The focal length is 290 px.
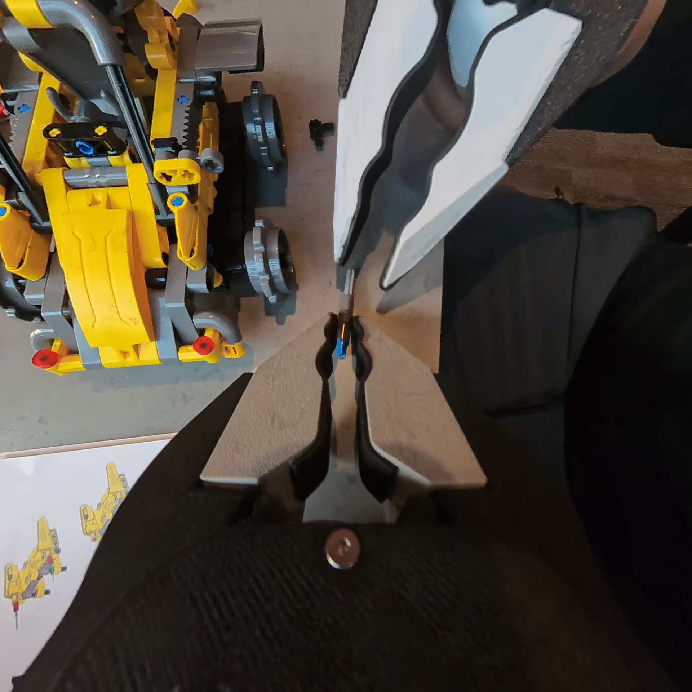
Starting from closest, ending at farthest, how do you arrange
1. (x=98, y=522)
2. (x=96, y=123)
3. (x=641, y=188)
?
(x=96, y=123) < (x=98, y=522) < (x=641, y=188)

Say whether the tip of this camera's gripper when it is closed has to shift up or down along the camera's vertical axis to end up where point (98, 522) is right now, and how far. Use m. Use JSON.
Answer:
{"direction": "down", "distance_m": 0.095}

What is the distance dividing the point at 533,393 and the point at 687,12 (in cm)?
23.1

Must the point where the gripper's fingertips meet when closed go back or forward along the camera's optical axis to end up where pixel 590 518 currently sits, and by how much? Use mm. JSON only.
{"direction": "forward", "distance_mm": 58}

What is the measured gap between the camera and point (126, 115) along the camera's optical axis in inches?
3.80

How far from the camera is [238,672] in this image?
3.8cm

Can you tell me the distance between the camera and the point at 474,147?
0.350ft

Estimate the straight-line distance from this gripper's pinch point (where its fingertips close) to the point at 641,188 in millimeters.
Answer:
1384

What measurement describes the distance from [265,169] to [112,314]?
12.3 cm

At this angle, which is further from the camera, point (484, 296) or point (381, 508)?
point (484, 296)

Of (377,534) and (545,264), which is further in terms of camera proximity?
(545,264)

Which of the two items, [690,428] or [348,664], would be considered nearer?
[348,664]

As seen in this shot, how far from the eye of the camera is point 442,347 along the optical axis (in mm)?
283

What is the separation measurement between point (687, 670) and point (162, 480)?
0.312 meters

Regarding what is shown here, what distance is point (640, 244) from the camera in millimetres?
253

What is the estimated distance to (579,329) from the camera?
0.246 metres

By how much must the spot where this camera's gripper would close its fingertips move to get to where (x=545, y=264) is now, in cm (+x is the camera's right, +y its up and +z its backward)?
(18.0, 5.9, -11.0)

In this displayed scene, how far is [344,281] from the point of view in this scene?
0.161 m

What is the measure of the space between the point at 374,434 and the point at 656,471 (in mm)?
208

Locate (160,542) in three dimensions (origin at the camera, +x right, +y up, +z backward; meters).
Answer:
(-0.034, -0.037, -0.054)

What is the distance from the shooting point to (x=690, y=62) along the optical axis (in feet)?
0.527

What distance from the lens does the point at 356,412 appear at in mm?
144

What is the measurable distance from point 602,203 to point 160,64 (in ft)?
4.270

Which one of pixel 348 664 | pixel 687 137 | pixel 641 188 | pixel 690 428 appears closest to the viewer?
pixel 348 664

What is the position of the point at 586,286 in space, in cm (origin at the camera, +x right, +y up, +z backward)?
(20.8, 5.1, -25.1)

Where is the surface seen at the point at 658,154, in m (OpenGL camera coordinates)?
(1.076, 0.660, -1.000)

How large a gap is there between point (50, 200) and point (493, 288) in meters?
0.292
